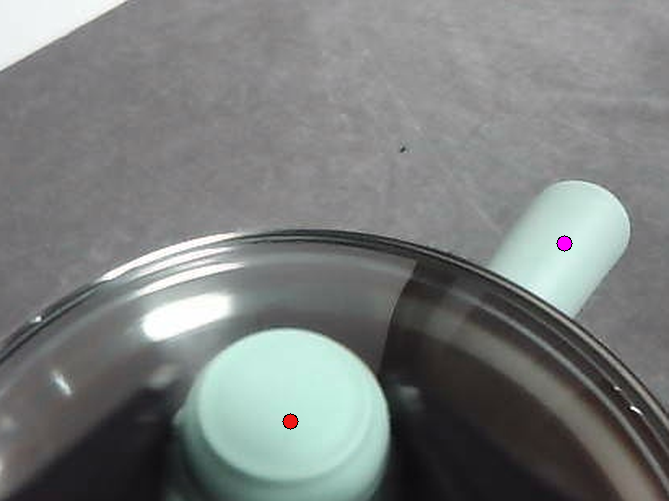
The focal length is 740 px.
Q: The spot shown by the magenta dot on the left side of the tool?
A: no
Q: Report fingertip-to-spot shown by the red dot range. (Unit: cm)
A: 1.9
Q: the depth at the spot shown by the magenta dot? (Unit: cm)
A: 22.2
